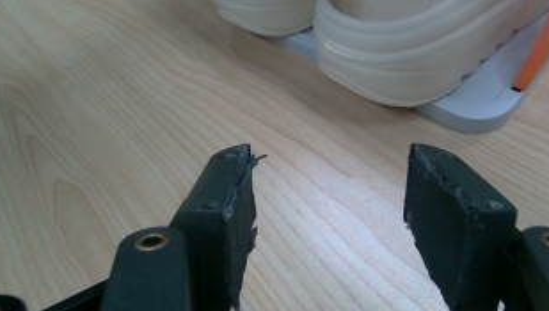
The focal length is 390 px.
For this image, is the camera closer to the point at (532, 153) or not, when compared with the point at (27, 98)? True or false?
true

Report the depth value at the point at (114, 143). Tell me briefly.
Close to 27.3 cm.

Which one is closer to the lens, the point at (381, 256) or the point at (242, 210), in this image? Answer in a sentence.
It's the point at (242, 210).

